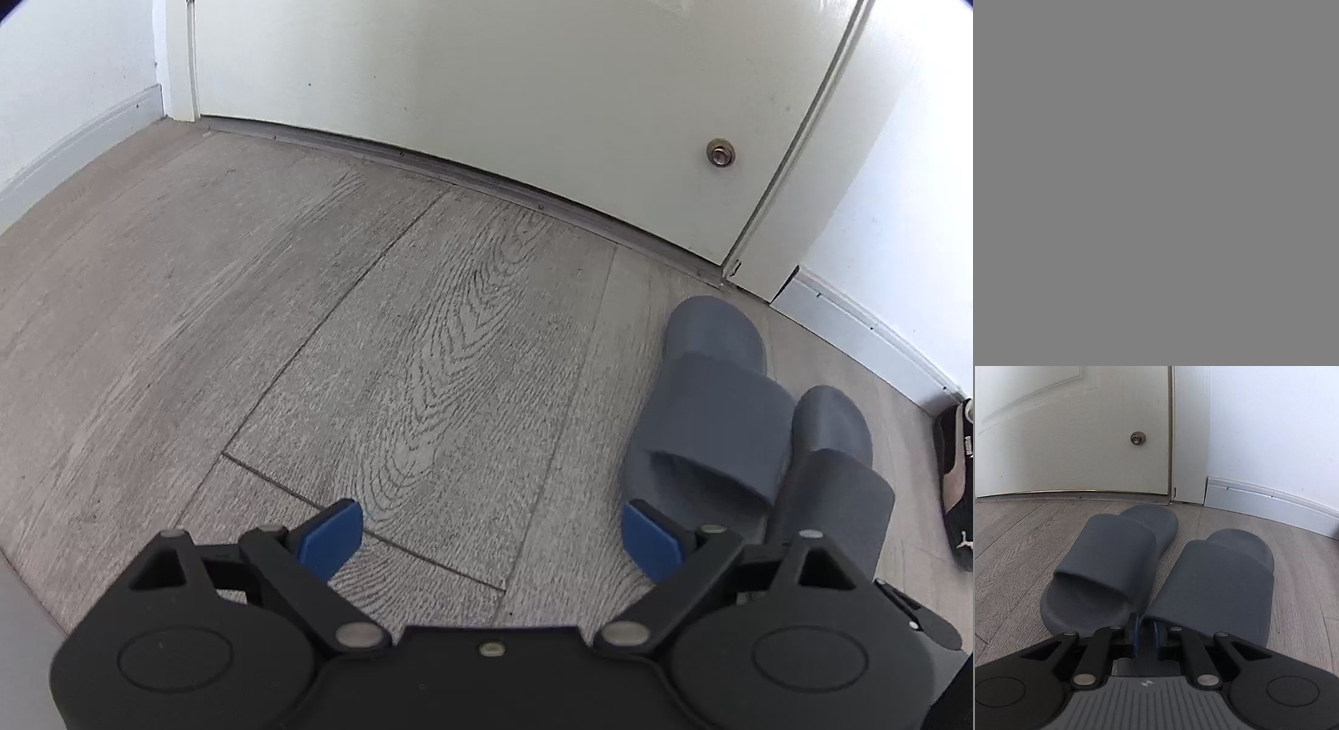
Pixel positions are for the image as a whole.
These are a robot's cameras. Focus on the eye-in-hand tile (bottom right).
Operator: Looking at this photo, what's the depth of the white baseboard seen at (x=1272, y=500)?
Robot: about 0.387 meters
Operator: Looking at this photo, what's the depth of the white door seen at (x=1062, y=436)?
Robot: about 0.423 meters
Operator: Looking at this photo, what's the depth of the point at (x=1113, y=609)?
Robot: about 0.166 meters
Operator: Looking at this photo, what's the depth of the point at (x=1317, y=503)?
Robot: about 0.362 meters
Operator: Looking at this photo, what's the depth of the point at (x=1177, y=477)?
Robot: about 0.427 meters
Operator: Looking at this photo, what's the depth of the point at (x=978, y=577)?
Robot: about 0.260 meters
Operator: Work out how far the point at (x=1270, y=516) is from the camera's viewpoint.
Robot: about 0.408 meters
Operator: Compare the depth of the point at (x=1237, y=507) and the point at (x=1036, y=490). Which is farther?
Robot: the point at (x=1036, y=490)
